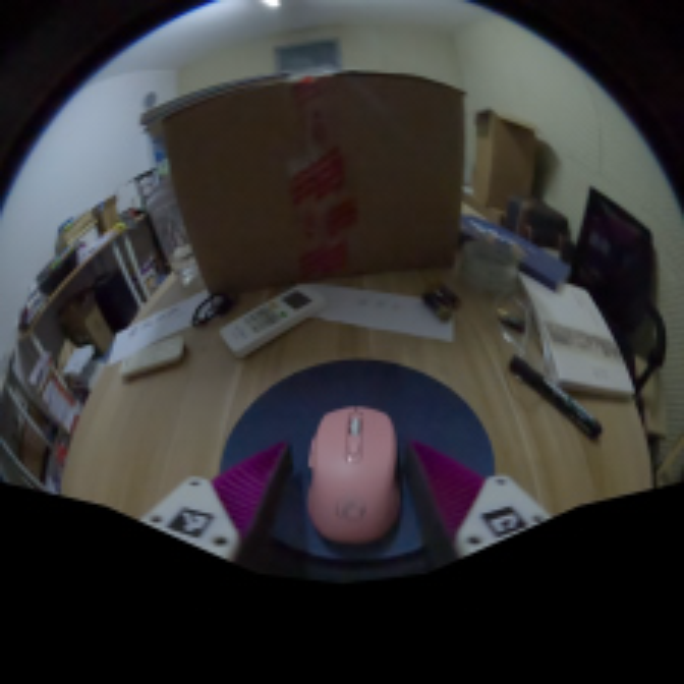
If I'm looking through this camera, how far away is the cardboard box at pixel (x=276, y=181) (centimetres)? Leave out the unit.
28.7

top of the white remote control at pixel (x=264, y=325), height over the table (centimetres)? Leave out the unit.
1.9

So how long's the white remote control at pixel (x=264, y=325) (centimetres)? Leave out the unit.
12.6

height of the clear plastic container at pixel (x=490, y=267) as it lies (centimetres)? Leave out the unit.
5.0

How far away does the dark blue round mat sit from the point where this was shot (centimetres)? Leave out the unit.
22.7

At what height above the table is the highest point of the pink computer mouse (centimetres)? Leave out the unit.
4.6

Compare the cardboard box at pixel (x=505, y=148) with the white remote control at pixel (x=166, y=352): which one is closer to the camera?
white remote control

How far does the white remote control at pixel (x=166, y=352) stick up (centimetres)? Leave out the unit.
1.6

